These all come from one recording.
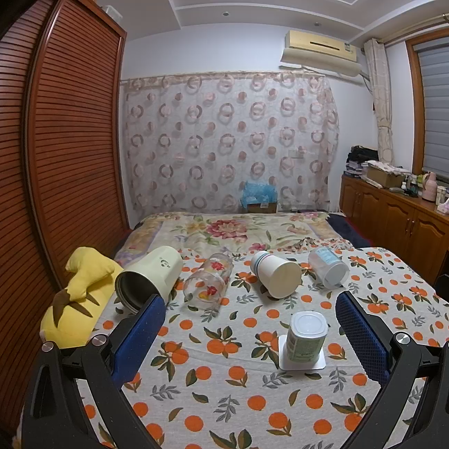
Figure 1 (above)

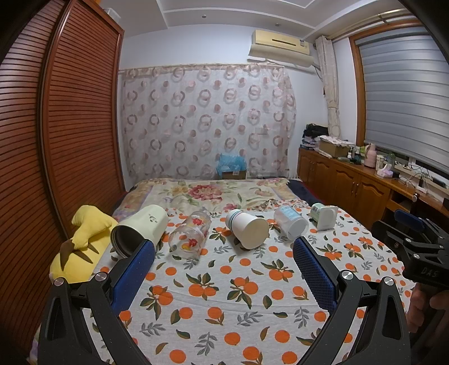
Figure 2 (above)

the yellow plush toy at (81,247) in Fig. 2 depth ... 15 inches
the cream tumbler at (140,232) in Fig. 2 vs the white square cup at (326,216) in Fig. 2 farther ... the white square cup
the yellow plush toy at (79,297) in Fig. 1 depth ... 16 inches
